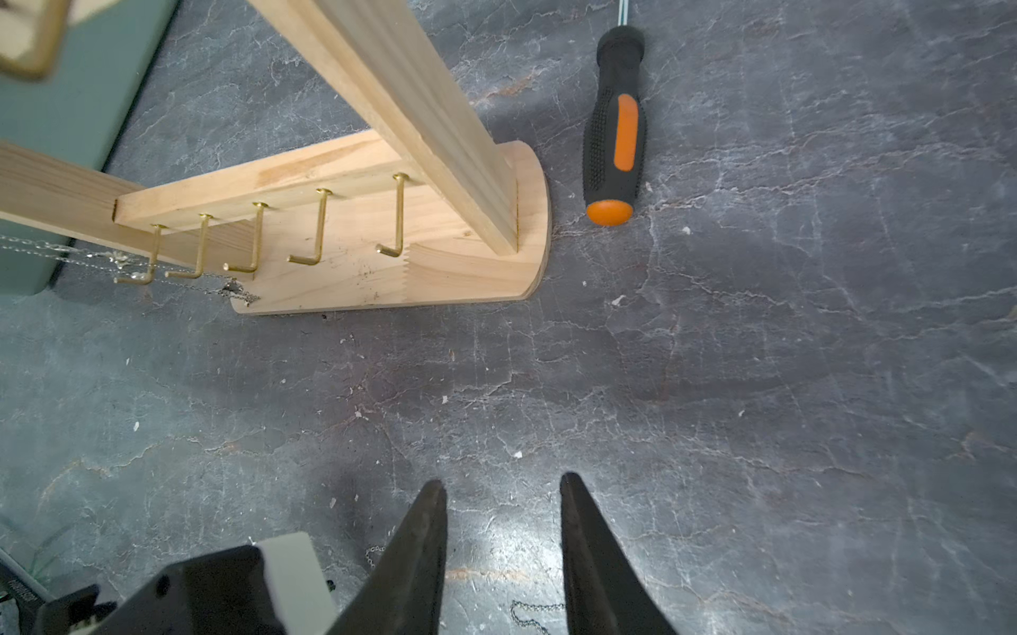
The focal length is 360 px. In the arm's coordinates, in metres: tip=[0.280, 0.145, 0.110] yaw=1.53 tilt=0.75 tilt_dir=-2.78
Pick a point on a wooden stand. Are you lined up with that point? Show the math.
Wooden stand: pixel (474, 210)
Where the gripper would land, going straight down: (566, 451)
Gap right in the image ≈ -0.024 m
Gap up in the image ≈ 0.100 m
Image right, in the arm's axes = (cos(yaw), sin(yaw)) = (cos(1.53), sin(1.53)) = (0.041, 0.999)
Image up, in the arm's axes = (-sin(yaw), cos(yaw)) = (-0.999, 0.041)
Move = gap right * image right + gap up * image up = -0.024 * (0.041, 0.999) + 0.100 * (-0.999, 0.041) = (-0.101, -0.020) m
New position = tip + move = (0.280, 0.145) + (-0.101, -0.020) = (0.179, 0.125) m
Length of the move = sqrt((-0.101)^2 + (-0.020)^2) = 0.103 m
Lined up (within 0.02 m)? 0.103 >= 0.02, so no
